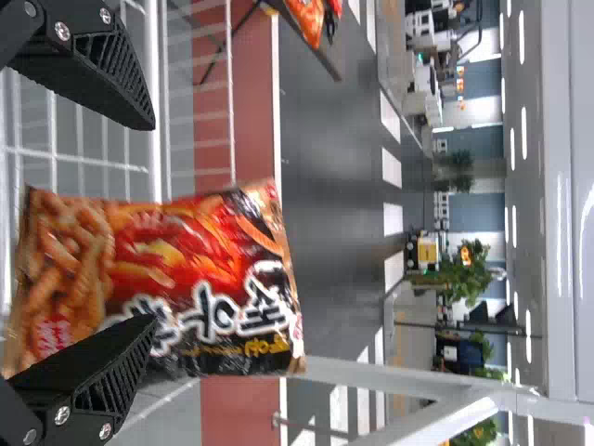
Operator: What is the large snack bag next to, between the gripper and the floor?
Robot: The large snack bag is next to a white wire rack.
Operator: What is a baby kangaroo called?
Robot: A joey
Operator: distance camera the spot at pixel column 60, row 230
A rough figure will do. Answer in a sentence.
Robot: It's roughly 256 mm from the lens.
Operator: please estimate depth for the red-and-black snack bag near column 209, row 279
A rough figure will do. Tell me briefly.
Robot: 265 mm or so.
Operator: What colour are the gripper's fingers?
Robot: The gripper's fingers are black.
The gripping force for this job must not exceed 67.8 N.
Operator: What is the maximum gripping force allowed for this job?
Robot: The maximum gripping force allowed is 67.8 N.
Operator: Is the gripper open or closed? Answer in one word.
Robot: Open
